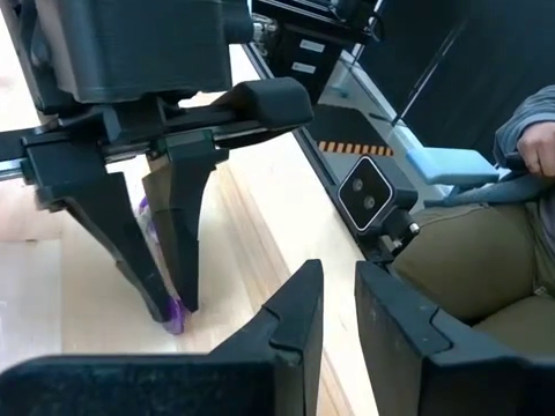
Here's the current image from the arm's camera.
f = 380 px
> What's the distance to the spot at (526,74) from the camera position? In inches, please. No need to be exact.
Somewhere near 71 in.
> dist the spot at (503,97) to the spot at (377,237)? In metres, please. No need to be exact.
~2.10 m
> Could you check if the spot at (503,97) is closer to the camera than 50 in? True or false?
false
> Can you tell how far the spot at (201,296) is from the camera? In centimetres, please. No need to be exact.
Looks like 20 cm.
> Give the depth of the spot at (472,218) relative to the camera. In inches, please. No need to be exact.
Estimated at 26 in.
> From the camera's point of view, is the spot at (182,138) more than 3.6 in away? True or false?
true
